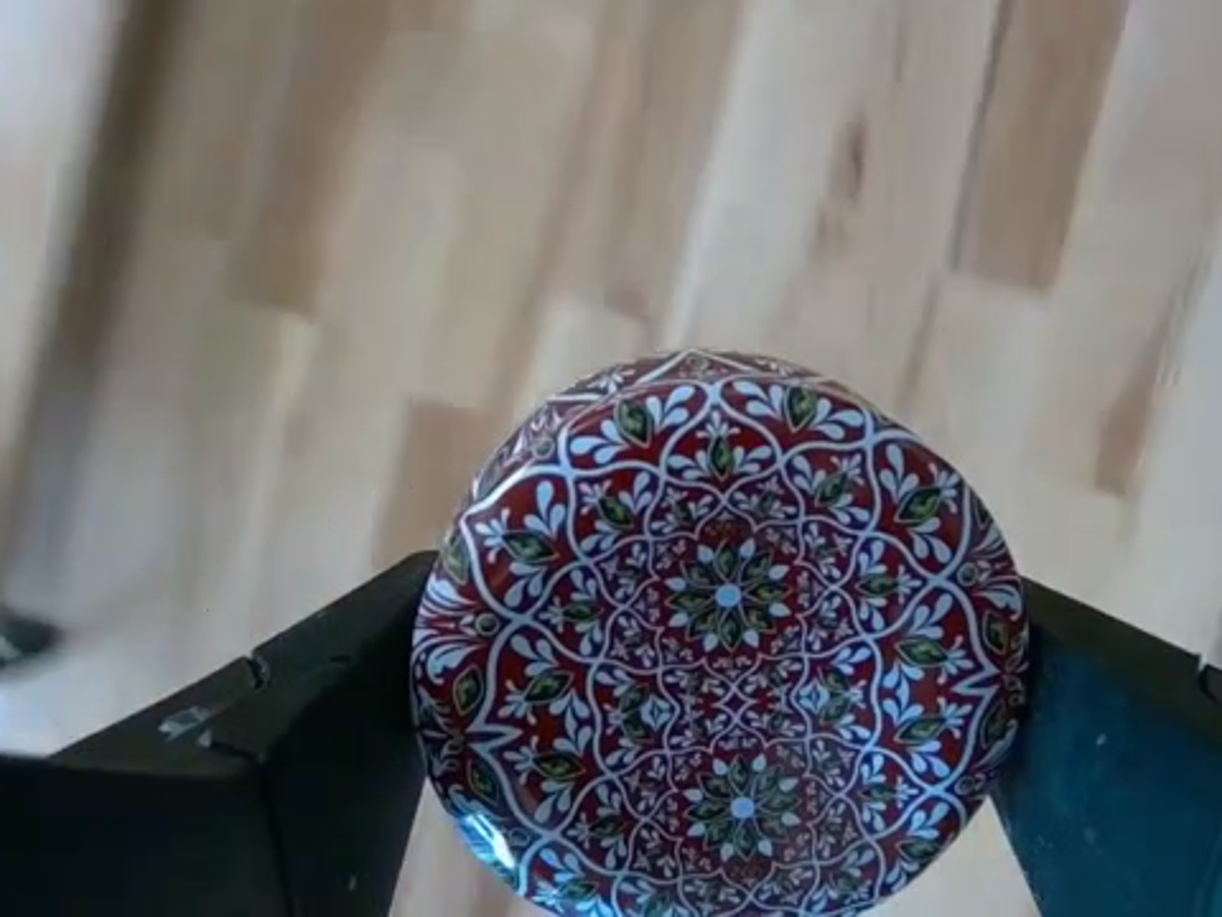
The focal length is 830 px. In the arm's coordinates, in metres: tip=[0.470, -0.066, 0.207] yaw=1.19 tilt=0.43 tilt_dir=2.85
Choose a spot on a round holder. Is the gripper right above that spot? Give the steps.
Round holder: at (724, 627)
Where the gripper would land: (697, 611)
Error right in the image ~ 0.001 m
Error up in the image ~ 0.002 m
Image right, in the arm's axes = (cos(yaw), sin(yaw)) = (cos(1.19), sin(1.19)) = (0.372, 0.928)
Image up, in the arm's axes = (-sin(yaw), cos(yaw)) = (-0.928, 0.372)
Move = error right * image right + error up * image up = 0.001 * (0.372, 0.928) + 0.002 * (-0.928, 0.372) = (-0.001, 0.002) m
New position = tip + move = (0.470, -0.066) + (-0.001, 0.002) = (0.469, -0.064) m
Length of the move = sqrt((-0.001)**2 + 0.002**2) = 0.002 m
Lined up (within 0.02 m)? 0.002 < 0.02, so yes
